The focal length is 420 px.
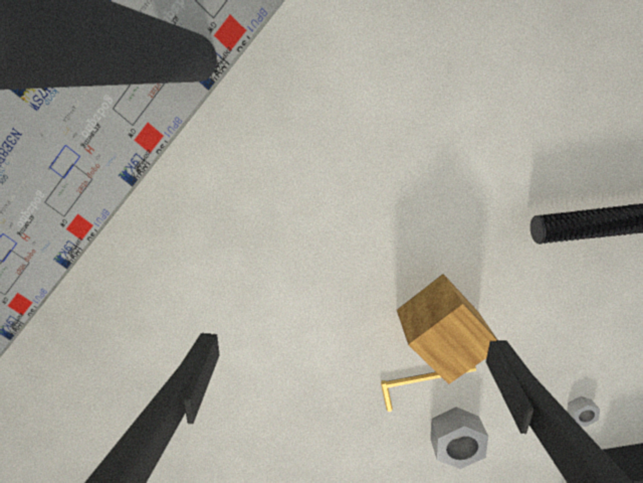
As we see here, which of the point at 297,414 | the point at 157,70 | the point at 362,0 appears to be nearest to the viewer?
the point at 362,0

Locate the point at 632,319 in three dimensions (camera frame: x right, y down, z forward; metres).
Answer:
(0.190, 0.048, 0.255)

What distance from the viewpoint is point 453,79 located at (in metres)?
0.20

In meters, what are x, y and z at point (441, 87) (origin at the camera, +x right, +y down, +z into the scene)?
(0.059, -0.076, 0.205)

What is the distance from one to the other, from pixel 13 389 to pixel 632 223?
37.6 cm

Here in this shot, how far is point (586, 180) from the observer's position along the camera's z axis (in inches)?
8.79

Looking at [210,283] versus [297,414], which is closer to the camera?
[210,283]

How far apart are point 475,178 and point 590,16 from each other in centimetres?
8.8

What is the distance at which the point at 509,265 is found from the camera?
0.791 feet

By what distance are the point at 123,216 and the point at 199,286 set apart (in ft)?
0.18

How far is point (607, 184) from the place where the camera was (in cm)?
22.4

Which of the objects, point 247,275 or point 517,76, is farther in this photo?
point 247,275

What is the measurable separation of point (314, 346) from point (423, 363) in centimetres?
7.0

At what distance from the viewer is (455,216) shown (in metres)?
0.23

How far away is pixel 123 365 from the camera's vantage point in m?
0.26

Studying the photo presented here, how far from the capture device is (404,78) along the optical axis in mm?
204

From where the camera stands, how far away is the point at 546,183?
22.4cm

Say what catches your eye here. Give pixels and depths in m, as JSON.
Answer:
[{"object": "cube", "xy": [445, 329], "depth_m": 0.215}, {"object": "nut", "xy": [461, 446], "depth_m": 0.282}, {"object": "hex key", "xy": [406, 381], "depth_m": 0.266}, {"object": "bolt", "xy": [587, 223], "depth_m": 0.213}]
